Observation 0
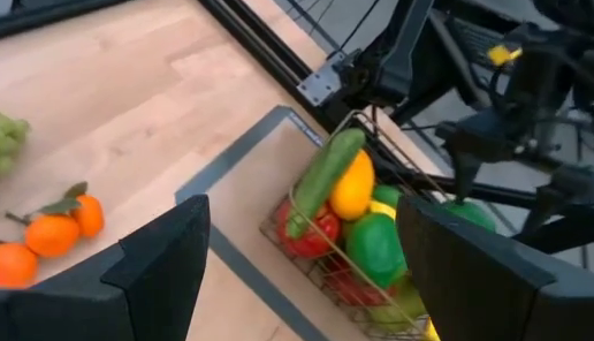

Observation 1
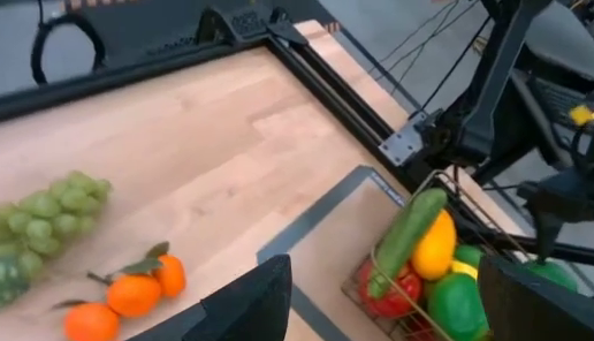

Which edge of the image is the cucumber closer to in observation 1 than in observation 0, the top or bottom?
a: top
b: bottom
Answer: b: bottom
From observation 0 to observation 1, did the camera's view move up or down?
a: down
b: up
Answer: b: up
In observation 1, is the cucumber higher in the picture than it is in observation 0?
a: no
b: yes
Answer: a: no
